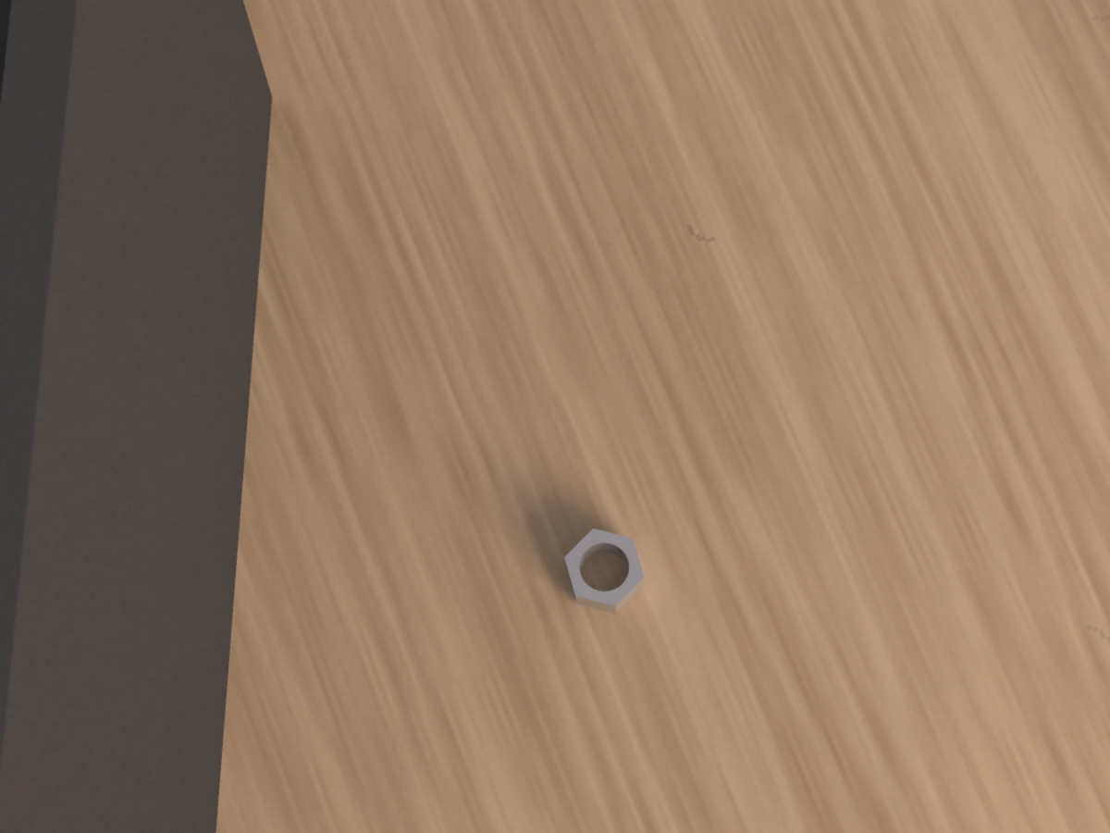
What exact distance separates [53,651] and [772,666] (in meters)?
0.18

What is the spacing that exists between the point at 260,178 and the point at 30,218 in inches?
6.97

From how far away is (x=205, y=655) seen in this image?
0.46 metres

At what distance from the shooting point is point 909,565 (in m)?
0.49

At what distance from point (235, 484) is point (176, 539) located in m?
0.06

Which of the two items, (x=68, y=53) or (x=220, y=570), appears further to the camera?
(x=220, y=570)

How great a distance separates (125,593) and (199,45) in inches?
3.81

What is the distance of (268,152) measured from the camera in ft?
1.68

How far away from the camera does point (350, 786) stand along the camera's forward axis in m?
0.48

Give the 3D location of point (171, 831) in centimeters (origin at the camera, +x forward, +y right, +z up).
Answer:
(42.8, -6.1, -6.6)

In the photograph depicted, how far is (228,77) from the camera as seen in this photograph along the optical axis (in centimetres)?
46.0

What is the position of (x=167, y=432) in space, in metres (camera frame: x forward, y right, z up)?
(0.412, -0.059, -0.002)

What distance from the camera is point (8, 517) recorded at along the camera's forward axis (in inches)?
12.45

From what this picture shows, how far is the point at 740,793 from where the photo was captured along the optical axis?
47.6 cm

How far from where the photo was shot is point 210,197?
1.459ft

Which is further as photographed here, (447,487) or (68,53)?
(447,487)

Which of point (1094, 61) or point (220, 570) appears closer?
point (220, 570)
